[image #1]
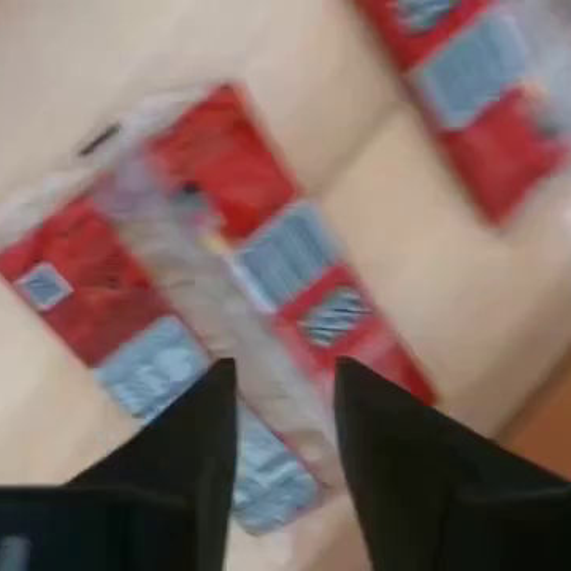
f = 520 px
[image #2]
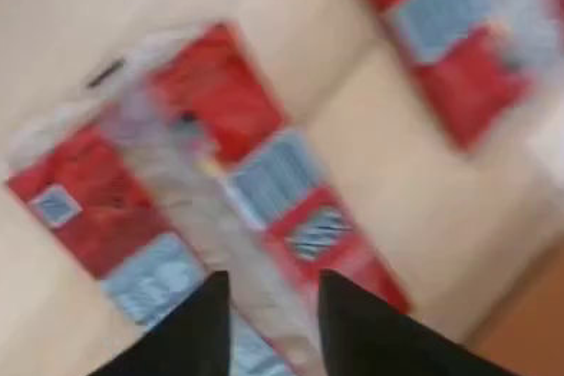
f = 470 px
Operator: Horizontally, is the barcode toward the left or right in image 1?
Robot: Right.
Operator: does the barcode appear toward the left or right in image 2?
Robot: Right.
